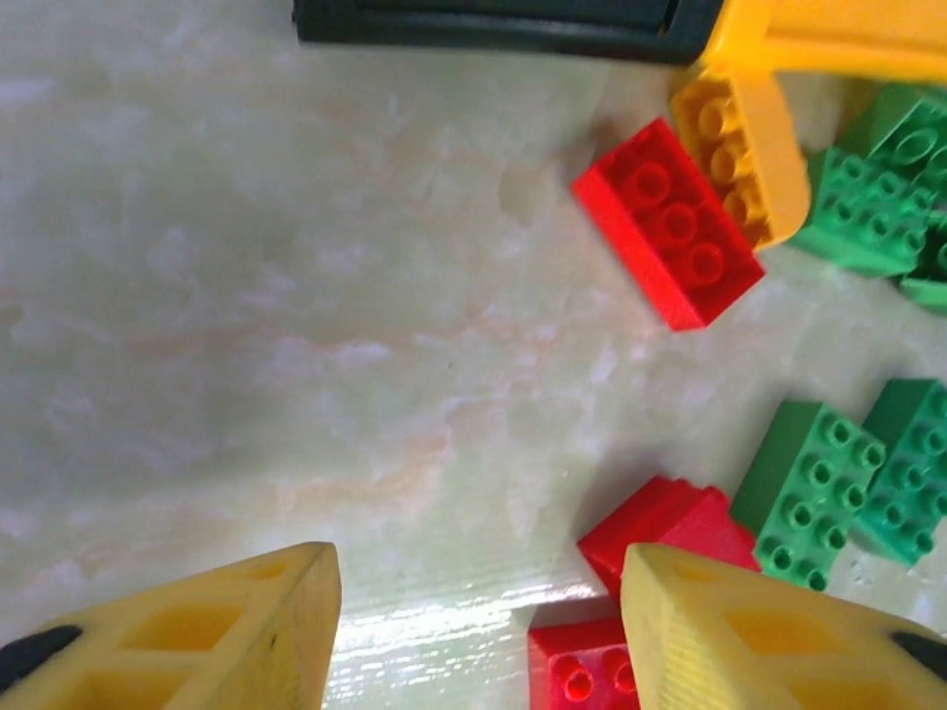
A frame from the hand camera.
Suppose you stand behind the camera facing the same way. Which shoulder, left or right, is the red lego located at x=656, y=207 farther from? left
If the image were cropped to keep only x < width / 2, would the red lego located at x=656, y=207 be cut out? yes
